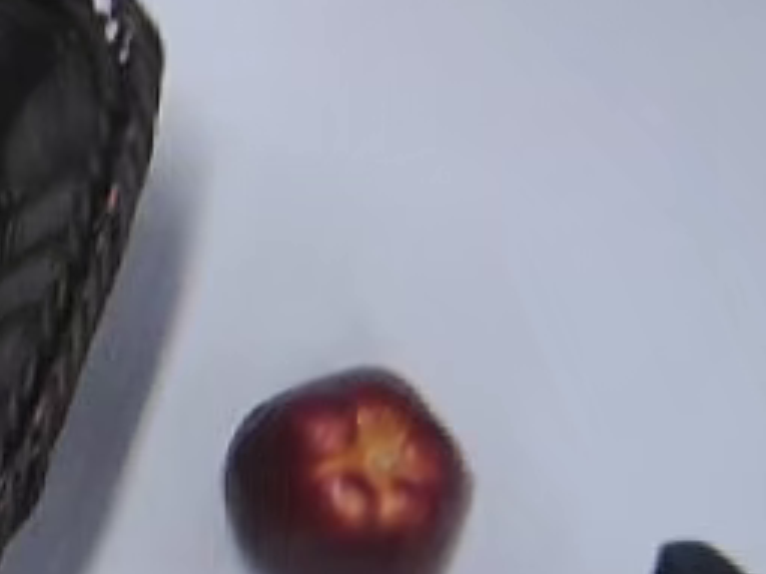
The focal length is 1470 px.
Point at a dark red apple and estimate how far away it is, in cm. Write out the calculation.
Pixel: (346, 485)
Opposite edges: (235, 533), (460, 458)
Apparent size = sqrt((460 - 235)^2 + (533 - 458)^2) = 237 px
Real size ≈ 6.3 cm
Depth = focal length * real size / apparent size = 1470 * 6.3 / 237 = 39.1 cm
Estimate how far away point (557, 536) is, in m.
0.41
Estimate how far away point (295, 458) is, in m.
0.38
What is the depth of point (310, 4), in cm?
42.6
